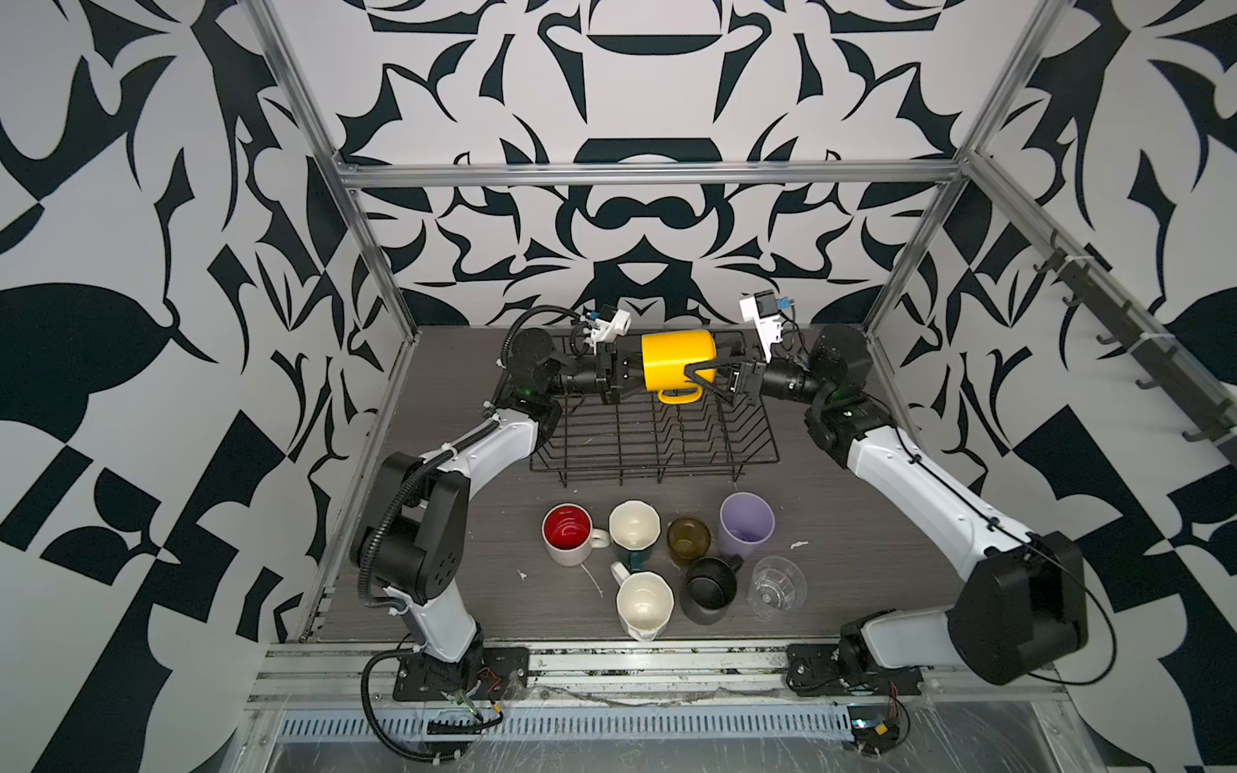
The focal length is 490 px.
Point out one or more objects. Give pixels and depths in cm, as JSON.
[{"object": "lilac plastic cup", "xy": [746, 517], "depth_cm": 81.4}, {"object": "black mug", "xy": [707, 594], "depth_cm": 82.9}, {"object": "cream faceted cup teal base", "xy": [635, 529], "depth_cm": 87.8}, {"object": "cream ceramic mug", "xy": [645, 600], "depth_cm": 81.1}, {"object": "clear glass cup", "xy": [778, 586], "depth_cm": 83.2}, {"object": "amber glass cup", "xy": [689, 540], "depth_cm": 87.6}]
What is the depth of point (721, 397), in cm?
64.6
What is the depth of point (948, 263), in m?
1.000
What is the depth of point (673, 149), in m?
0.946
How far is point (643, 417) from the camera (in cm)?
105.1
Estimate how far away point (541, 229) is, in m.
1.069
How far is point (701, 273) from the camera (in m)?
1.157
